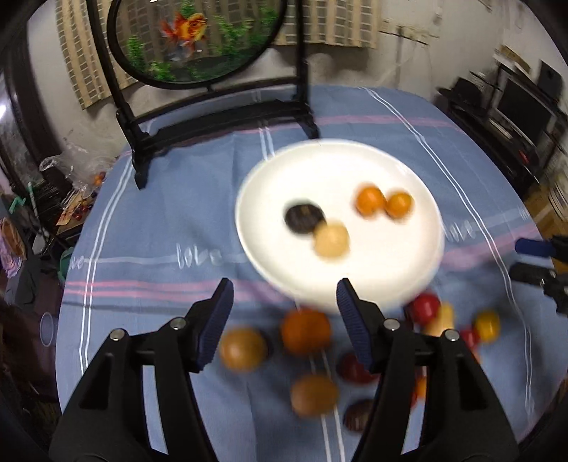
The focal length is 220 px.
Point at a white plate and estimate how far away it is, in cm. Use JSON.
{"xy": [391, 260], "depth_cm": 22.8}
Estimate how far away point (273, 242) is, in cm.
24.6
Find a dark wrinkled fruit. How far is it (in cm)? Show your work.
Pixel: (302, 219)
Edges: (290, 229), (316, 205)
Span in the image = √((316 − 290)² + (229 − 205)²) = 35 px
True span ≈ 4.1 cm
Distance = focal length × true span ÷ span in the image = 220 × 4.1 ÷ 35 = 25.8 cm
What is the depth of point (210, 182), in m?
0.319
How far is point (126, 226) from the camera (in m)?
0.282
